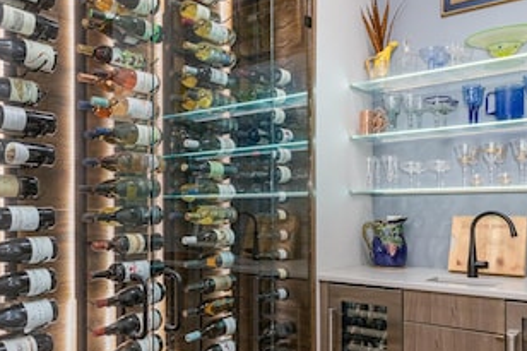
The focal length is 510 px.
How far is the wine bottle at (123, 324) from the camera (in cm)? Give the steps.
Edge pixels: (92, 332), (162, 320)
Real size ≈ 25.3 cm
Size in pixels = √((162 - 92)² + (332 - 320)²) = 71 px
Depth = focal length × real size / size in pixels = 510 × 25.3 / 71 = 181.7 cm
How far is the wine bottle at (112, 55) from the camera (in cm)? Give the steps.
Edge pixels: (76, 48), (147, 63)
Real size ≈ 25.2 cm
Size in pixels = √((147 - 76)² + (63 - 48)²) = 73 px
Depth = focal length × real size / size in pixels = 510 × 25.2 / 73 = 176.1 cm
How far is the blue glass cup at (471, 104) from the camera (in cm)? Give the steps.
Edge pixels: (473, 84), (473, 123)
Real size ≈ 20.8 cm
Size in pixels = 123 - 84 = 39 px
Depth = focal length × real size / size in pixels = 510 × 20.8 / 39 = 272.0 cm
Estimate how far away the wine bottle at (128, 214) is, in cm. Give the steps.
Edge pixels: (84, 217), (164, 215)
Real size ≈ 28.9 cm
Size in pixels = √((164 - 84)² + (217 - 215)²) = 80 px
Depth = focal length × real size / size in pixels = 510 × 28.9 / 80 = 184.2 cm
